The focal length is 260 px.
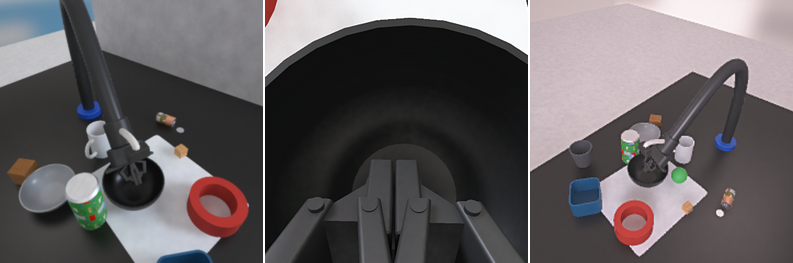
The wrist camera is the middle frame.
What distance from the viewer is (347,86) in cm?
12.0

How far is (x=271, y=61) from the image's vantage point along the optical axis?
0.495ft

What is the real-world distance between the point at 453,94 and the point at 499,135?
30mm

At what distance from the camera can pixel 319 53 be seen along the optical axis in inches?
3.81

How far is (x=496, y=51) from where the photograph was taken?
9.6cm

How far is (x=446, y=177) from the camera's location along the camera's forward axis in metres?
0.140

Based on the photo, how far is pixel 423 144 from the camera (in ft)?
0.464

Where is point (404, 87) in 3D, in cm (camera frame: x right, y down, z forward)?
(0.4, -2.2, 12.8)

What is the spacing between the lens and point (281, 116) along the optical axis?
10.8 centimetres

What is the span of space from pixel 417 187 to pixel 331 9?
0.416ft

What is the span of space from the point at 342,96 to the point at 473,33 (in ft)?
0.211

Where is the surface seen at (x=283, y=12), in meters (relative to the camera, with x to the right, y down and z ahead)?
(-0.069, -0.073, 0.154)

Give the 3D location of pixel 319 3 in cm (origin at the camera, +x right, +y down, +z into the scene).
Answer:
(-4.7, -7.8, 15.5)

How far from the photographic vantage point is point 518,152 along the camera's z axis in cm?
12.1

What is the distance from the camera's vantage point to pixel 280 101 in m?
0.103

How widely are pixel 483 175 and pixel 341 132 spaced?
7.7cm
